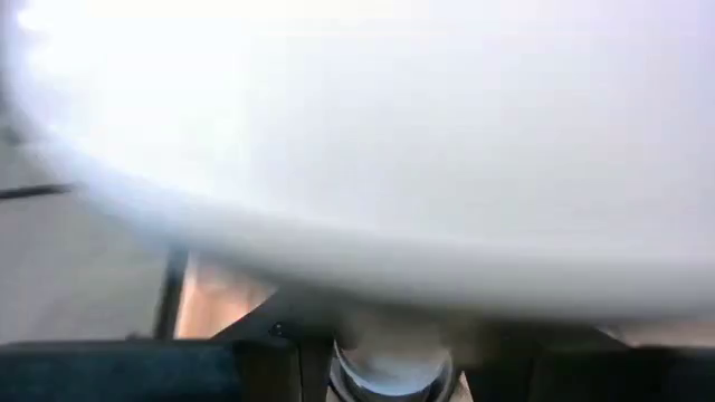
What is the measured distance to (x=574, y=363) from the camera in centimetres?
5.2

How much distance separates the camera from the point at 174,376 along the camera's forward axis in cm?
3.6

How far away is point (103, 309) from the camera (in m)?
0.302

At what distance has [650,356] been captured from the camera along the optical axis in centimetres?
3.9

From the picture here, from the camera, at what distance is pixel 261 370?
4.1cm

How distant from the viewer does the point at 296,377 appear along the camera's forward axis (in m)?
0.055

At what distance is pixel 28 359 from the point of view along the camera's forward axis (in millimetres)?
35

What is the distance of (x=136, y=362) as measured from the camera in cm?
3.6

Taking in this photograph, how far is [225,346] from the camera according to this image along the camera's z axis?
36mm
